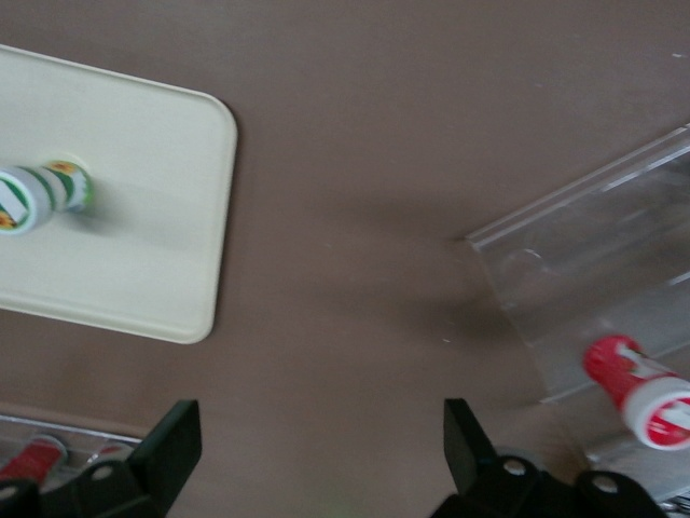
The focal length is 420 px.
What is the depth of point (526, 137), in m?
0.40
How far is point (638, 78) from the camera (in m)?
0.38
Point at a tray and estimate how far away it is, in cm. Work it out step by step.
Position in the image: (152, 281)
Endpoints: (88, 325), (121, 74)
Span in pixels = √((121 − 88)² + (325 − 74)²) = 253 px
Real span ≈ 27.4 cm
Depth = focal length × real span / span in pixels = 420 × 27.4 / 253 = 45.5 cm
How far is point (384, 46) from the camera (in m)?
0.38
